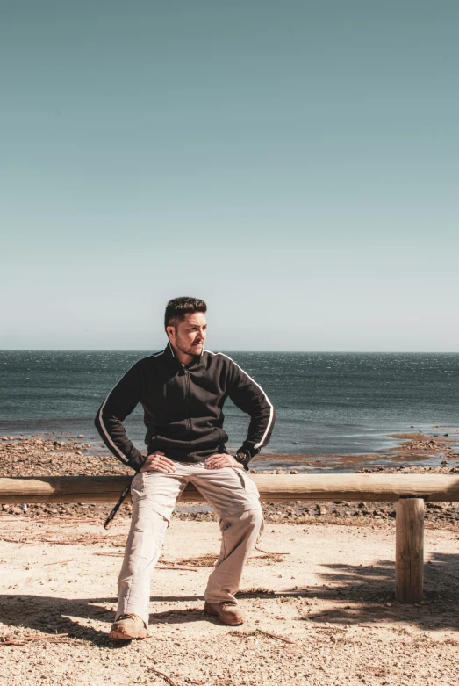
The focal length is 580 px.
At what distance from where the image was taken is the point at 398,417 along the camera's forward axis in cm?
3569

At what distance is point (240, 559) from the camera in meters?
3.88

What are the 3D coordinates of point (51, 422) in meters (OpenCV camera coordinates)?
(-9.44, 4.19, 30.67)

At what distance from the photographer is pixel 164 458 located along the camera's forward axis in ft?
13.2

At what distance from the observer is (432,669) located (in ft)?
10.9

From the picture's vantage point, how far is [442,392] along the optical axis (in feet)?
200

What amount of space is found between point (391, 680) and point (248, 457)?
65.1 inches

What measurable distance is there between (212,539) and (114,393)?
12.3 feet

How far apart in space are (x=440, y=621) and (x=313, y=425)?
87.1 feet

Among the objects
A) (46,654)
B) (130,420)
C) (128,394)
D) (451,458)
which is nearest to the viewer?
(46,654)

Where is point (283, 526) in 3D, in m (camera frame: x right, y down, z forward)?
(0.77, 2.65, 8.37)

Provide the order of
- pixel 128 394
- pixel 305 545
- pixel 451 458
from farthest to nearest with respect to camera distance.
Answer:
pixel 451 458 > pixel 305 545 > pixel 128 394

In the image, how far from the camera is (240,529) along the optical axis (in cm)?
387

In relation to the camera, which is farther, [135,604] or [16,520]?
[16,520]

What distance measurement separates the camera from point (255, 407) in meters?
4.30

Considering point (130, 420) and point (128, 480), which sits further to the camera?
point (130, 420)

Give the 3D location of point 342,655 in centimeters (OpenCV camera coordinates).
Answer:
(68, 189, 350)

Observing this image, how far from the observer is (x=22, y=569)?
5.21 m

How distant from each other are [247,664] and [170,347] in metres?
2.11

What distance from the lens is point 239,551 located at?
388 centimetres

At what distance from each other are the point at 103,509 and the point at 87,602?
6.53 meters

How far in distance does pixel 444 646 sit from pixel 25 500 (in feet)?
9.89

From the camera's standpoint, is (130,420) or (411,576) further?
(130,420)
